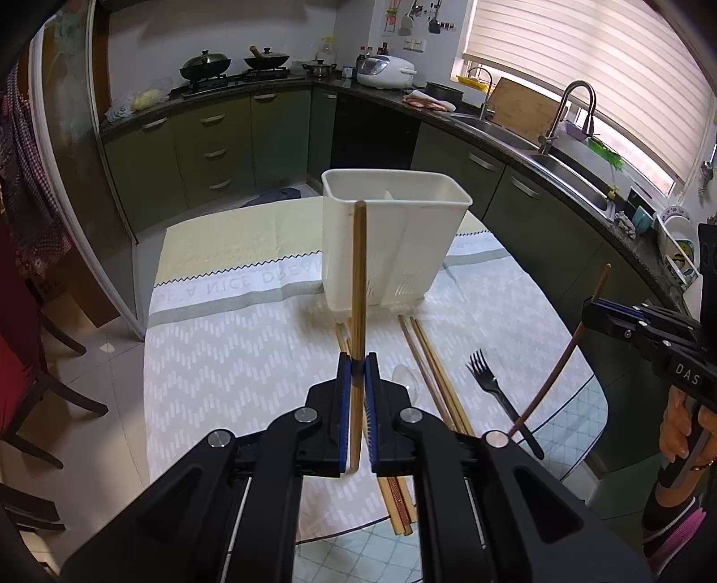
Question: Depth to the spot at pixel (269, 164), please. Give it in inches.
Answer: 63.2 in

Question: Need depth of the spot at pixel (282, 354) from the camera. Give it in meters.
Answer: 0.290 m

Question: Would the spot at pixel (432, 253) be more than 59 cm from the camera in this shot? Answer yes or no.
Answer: no

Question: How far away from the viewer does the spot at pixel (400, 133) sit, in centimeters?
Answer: 104.2 cm

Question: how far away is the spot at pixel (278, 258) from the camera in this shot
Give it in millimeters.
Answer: 383 mm

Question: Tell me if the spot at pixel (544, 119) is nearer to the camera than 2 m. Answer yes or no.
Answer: yes

